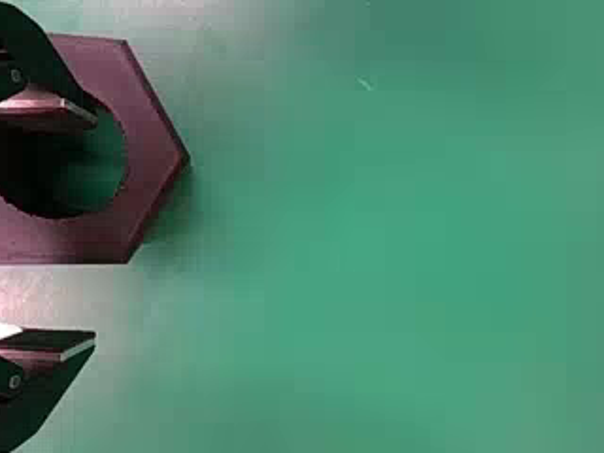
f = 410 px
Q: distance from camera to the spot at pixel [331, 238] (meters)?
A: Approx. 0.247 meters.
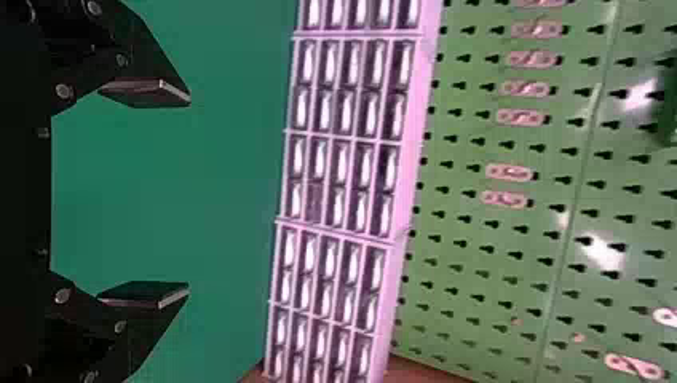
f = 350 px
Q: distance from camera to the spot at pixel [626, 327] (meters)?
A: Approx. 0.581 meters.
